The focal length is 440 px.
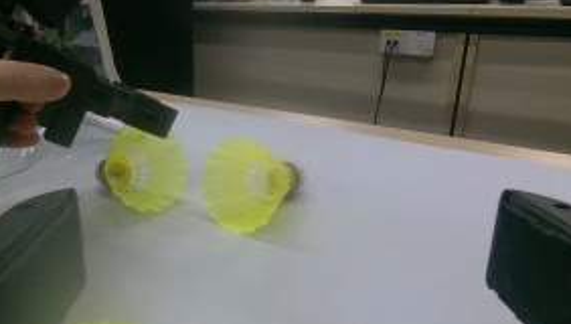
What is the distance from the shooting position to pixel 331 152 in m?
0.439

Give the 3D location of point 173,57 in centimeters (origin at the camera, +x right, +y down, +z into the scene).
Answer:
(-38.3, -35.4, 147.8)

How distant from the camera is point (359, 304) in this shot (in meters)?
0.234

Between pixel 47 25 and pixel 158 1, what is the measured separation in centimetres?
124.2

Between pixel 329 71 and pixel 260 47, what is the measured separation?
297mm

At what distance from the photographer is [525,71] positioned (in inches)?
55.10

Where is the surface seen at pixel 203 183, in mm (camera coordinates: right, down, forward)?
(-59, 15, 312)

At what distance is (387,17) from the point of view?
1409 mm

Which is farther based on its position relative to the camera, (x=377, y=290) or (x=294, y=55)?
(x=294, y=55)

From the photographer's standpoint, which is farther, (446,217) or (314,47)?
(314,47)

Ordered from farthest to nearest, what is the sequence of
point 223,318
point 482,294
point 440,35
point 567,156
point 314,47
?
point 314,47
point 440,35
point 567,156
point 482,294
point 223,318

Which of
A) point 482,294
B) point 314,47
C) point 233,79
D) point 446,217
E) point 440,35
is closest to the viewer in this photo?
point 482,294

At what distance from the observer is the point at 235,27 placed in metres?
1.728

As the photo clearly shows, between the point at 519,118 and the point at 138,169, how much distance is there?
55.03 inches

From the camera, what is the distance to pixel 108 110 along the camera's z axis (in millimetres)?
261

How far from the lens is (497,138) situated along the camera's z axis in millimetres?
1496

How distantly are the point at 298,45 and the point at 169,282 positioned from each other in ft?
4.952

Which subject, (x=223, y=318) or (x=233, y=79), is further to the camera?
(x=233, y=79)

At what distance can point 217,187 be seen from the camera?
0.316 m

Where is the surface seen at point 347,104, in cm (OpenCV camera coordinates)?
(22.4, -21.3, 166.3)

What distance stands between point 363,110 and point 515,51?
499 mm

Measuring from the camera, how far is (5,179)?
0.369 metres

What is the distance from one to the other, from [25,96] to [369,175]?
0.892 feet
